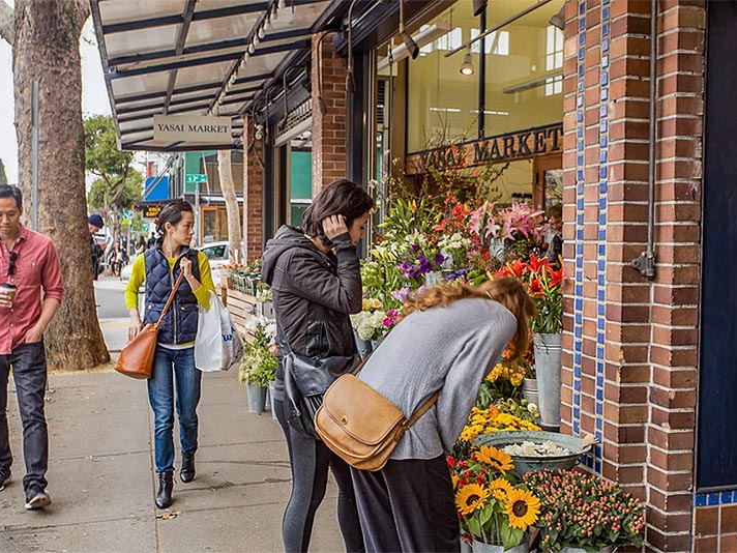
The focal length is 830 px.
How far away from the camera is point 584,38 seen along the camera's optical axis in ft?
12.3

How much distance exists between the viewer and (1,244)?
4.81 meters

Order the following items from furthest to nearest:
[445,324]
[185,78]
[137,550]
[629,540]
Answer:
[185,78] → [137,550] → [629,540] → [445,324]

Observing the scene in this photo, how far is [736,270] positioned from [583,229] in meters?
0.67

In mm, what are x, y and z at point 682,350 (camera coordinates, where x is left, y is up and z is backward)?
(-1288, -303, -3408)

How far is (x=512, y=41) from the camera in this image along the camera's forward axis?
39.3 feet

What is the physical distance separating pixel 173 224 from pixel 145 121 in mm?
8333

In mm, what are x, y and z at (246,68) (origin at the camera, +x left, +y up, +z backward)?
(1454, 2480, -9896)

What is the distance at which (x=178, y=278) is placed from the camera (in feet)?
16.1

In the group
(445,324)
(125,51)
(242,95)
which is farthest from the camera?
(242,95)

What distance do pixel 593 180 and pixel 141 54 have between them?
5768 millimetres

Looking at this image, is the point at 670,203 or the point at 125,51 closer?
the point at 670,203

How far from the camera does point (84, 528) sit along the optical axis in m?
4.45

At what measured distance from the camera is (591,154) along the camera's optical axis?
369 centimetres

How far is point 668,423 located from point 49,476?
3886 mm

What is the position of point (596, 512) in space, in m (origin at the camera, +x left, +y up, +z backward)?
(-0.90, -0.93, -3.29)

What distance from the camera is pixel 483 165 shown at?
9.60 metres

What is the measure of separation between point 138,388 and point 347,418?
20.0 ft

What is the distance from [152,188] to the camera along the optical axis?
1761 inches

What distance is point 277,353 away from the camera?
361 cm

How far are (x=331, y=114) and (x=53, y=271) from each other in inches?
161

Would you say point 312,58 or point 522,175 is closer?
point 312,58

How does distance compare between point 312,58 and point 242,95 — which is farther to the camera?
point 242,95
